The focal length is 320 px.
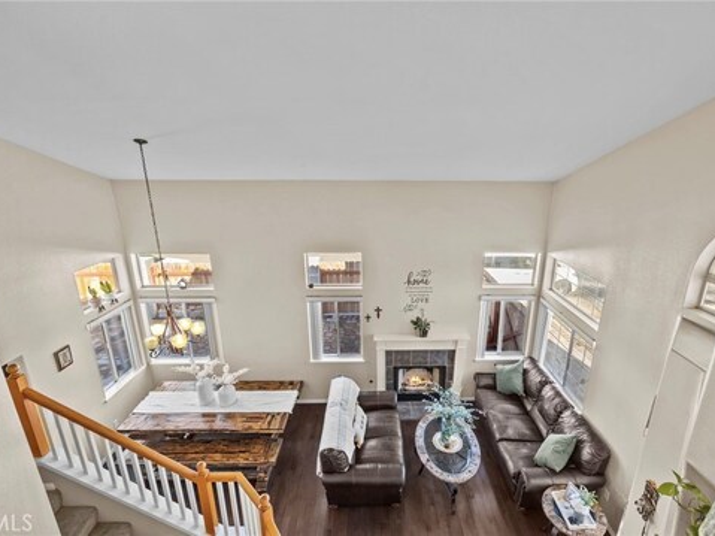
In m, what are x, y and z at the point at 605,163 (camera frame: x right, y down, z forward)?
(3.16, -1.32, 3.80)

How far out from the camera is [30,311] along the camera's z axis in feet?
13.7

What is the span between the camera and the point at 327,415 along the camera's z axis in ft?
15.5

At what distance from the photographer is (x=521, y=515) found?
402 cm

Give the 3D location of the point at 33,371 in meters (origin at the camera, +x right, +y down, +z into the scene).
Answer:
(-3.74, 1.21, 4.20)

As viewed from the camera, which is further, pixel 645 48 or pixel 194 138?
pixel 194 138

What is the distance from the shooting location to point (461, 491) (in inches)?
173

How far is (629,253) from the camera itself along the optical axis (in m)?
3.40

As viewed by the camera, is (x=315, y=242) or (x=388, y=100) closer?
(x=388, y=100)

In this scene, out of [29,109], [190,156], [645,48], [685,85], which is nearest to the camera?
[645,48]

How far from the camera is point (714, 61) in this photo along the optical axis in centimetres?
190

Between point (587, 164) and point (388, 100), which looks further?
point (587, 164)

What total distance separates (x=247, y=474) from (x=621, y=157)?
6285 millimetres

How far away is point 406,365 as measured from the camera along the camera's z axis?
19.7 ft

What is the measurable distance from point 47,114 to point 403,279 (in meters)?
4.66

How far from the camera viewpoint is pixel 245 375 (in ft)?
21.0

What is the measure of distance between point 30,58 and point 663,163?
16.3 ft

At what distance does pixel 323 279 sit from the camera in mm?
5920

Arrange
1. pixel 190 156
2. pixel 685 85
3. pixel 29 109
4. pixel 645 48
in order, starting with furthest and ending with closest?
1. pixel 190 156
2. pixel 29 109
3. pixel 685 85
4. pixel 645 48

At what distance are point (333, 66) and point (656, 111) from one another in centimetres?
280

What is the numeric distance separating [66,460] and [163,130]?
10.1 feet

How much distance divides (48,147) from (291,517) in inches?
204

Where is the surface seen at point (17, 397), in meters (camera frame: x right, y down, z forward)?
(-2.79, 1.08, 2.99)
